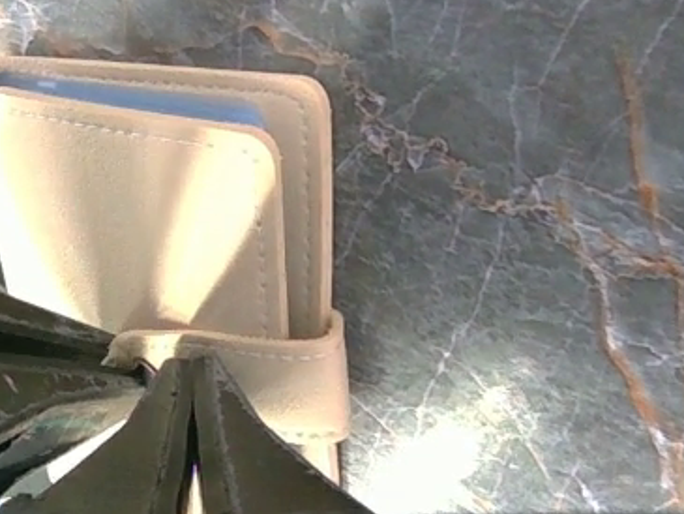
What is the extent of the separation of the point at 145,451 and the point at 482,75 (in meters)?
0.07

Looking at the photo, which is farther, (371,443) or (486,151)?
(371,443)

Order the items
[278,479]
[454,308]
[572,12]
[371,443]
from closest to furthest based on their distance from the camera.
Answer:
1. [278,479]
2. [572,12]
3. [454,308]
4. [371,443]

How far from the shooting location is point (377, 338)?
0.15m

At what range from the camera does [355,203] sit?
0.14m

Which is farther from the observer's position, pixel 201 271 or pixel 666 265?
pixel 201 271

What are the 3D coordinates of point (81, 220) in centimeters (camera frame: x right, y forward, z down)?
(-4.9, 14.8, -0.7)

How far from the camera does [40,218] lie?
152 mm

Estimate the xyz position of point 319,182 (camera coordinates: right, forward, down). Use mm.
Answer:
(-4, 134, -12)

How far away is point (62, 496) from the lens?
0.08m

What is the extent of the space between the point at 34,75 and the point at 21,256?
3.7cm

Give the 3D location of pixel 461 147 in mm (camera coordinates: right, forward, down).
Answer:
(17, 124, -16)

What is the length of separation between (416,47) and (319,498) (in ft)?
0.22

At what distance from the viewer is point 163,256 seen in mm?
145

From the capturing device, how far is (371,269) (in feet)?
0.46

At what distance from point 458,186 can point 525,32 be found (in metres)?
0.03

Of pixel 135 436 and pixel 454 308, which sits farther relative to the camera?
pixel 454 308

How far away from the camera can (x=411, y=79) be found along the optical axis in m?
0.12

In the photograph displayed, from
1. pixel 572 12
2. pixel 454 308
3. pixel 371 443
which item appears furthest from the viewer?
pixel 371 443

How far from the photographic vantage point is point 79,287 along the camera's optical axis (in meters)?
0.16

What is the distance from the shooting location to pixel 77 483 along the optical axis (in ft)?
0.27

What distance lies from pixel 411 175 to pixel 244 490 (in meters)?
0.06

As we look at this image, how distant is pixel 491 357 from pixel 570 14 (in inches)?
2.16
